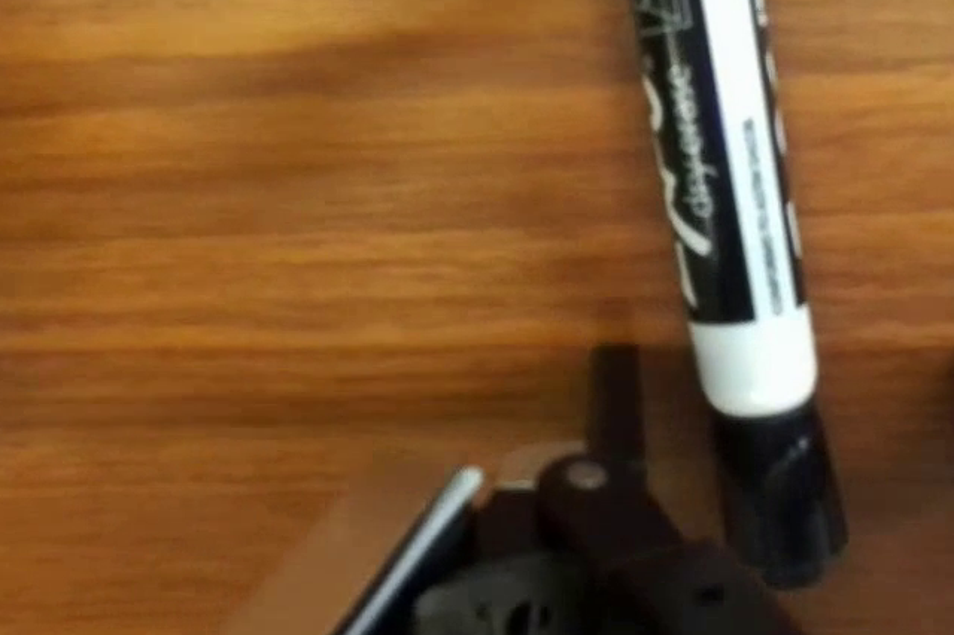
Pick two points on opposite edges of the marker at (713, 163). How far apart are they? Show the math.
True span: about 1.8 cm
Opposite edges: (658, 174), (786, 150)
Apparent span = sqrt((786 - 658)^2 + (174 - 150)^2) = 130 px
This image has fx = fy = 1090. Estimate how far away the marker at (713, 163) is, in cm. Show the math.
Depth = focal length * true span / apparent span = 1090 * 1.8 / 130 = 15.1 cm
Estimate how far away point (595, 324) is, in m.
0.172
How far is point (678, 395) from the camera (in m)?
0.174
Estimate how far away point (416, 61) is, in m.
0.165
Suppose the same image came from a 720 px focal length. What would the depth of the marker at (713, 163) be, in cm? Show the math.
Depth = focal length * true span / apparent span = 720 * 1.8 / 130 = 10.0 cm
